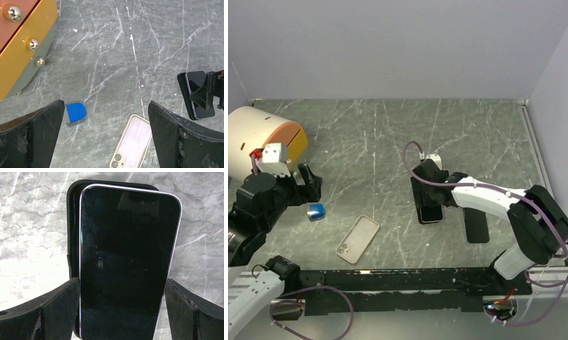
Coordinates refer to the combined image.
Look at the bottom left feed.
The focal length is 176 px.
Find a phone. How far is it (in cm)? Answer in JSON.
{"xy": [128, 257], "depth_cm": 14.1}
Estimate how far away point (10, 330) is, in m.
0.06
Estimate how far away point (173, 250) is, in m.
0.14
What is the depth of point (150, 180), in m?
0.14
